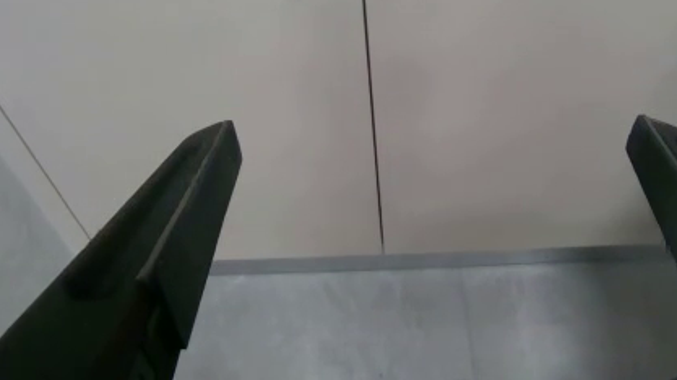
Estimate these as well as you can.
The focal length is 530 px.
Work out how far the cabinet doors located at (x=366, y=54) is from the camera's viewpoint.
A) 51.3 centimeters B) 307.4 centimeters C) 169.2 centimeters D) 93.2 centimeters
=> A) 51.3 centimeters
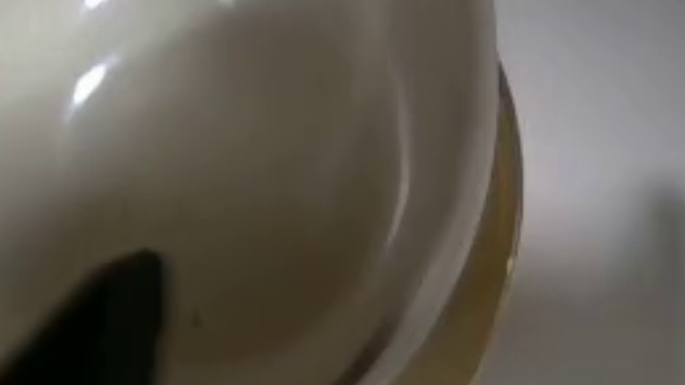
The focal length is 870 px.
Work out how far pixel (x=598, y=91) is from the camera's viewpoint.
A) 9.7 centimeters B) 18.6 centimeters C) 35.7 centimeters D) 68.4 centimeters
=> B) 18.6 centimeters
